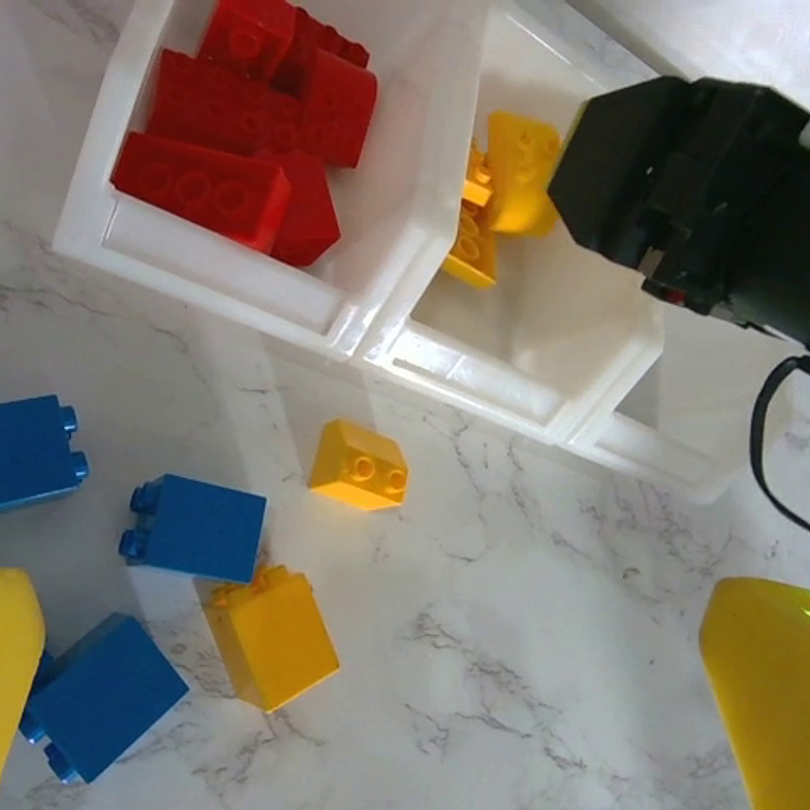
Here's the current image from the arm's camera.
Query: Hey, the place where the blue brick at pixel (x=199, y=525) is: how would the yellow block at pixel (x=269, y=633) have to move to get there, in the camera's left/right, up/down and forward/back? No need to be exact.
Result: left 23 mm, up 39 mm, back 4 mm
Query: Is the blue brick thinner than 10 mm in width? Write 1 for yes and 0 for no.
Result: 0
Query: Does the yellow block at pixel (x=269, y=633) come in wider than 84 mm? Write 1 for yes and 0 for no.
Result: 0
